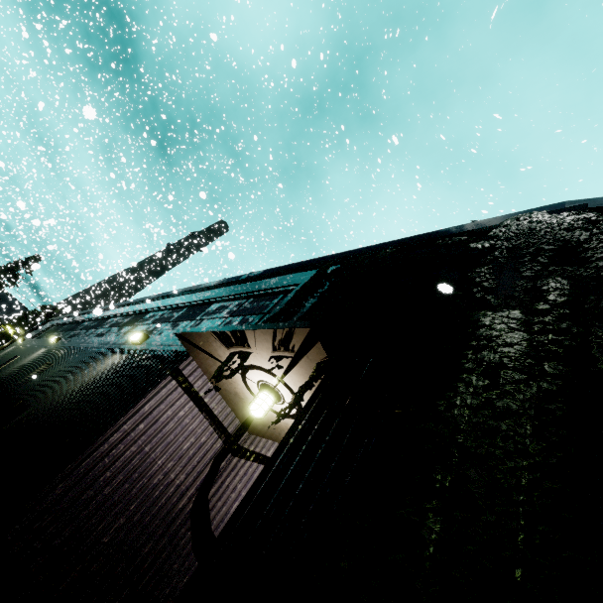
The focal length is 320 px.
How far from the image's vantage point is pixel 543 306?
2.27 metres

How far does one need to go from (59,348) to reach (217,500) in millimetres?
10347

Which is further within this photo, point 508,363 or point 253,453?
point 253,453

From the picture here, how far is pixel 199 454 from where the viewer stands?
212 inches

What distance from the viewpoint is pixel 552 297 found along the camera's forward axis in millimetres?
2303

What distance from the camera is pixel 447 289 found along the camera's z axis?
2.62 metres

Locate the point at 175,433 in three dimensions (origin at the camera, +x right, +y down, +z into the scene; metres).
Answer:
(-2.04, 2.13, 5.12)

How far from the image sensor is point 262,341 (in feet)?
12.8

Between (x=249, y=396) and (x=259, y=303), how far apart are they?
2095 mm

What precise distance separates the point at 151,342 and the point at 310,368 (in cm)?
495

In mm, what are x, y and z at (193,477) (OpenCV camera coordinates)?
(-1791, 2926, 5285)

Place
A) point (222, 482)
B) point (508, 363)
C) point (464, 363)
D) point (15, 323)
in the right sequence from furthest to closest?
point (15, 323) > point (222, 482) > point (464, 363) > point (508, 363)

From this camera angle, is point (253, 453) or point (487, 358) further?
point (253, 453)

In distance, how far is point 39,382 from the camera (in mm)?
8750

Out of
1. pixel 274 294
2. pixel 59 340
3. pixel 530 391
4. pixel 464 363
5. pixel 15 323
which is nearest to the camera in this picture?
pixel 530 391

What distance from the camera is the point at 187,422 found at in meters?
5.29

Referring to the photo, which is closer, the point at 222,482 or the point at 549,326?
the point at 549,326

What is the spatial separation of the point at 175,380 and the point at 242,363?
1.78m

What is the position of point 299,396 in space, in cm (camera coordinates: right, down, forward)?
(-3, 93, 313)

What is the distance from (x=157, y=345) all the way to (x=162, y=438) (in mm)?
2362

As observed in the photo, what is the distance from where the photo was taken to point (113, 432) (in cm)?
449

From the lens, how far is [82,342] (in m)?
10.8

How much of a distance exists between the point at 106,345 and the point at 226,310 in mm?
4219
